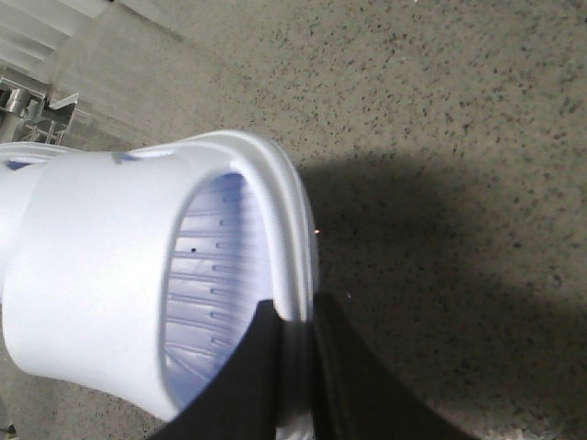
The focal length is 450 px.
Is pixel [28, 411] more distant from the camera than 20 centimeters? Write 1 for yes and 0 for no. 1
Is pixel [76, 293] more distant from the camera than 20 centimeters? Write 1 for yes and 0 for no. 0
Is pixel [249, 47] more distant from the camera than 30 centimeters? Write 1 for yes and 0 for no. 1
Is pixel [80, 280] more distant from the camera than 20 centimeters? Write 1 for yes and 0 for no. 0
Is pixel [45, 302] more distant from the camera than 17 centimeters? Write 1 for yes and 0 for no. 0
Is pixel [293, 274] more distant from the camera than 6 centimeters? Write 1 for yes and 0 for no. 1
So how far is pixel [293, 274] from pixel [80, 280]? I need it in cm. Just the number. 6.1
